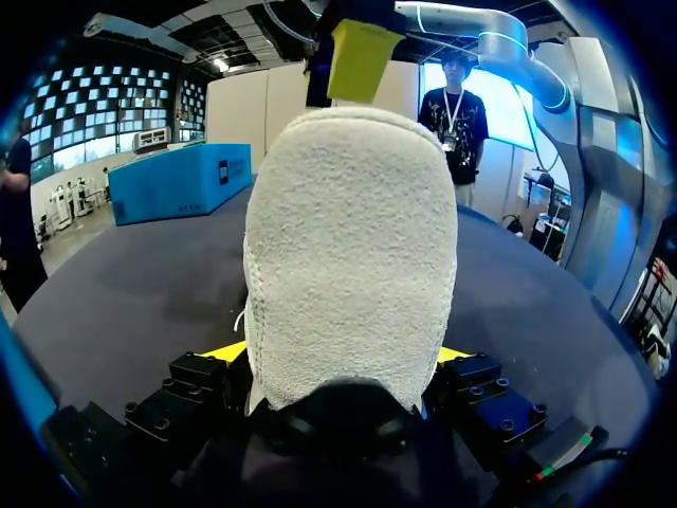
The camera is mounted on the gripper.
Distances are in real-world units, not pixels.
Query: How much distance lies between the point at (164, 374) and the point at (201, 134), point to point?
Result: 546.6 cm.
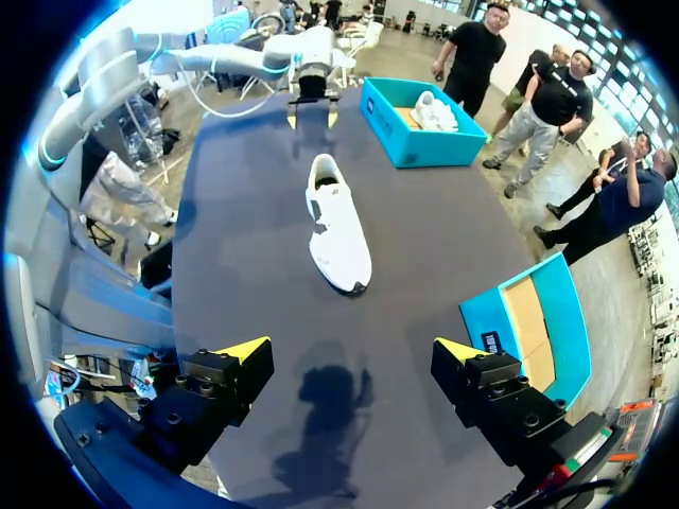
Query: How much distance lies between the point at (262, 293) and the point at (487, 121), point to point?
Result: 356.0 cm.
